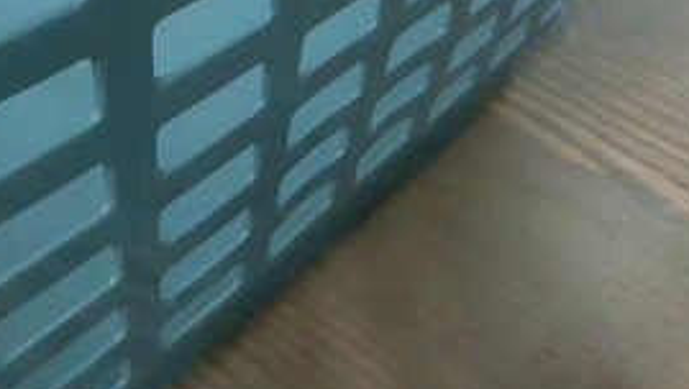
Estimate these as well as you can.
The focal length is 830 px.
Is the camera more than 140mm away from pixel x=518, y=121? Return a boolean. -> True
How far is pixel x=516, y=336 from where the picture was taken? Give it in millimeters. Roughly is fine. -> Approximately 268mm.
Pixel x=564, y=80: more than 150mm from the lens or not? Return a boolean. -> True
Quick one: pixel x=116, y=154 or pixel x=347, y=252, which is farther out from the camera? -> Pixel x=347, y=252.
How far into the scene is pixel x=149, y=328, counting from the camera? Give it in millimeters. Roughly is fine. -> Approximately 193mm.
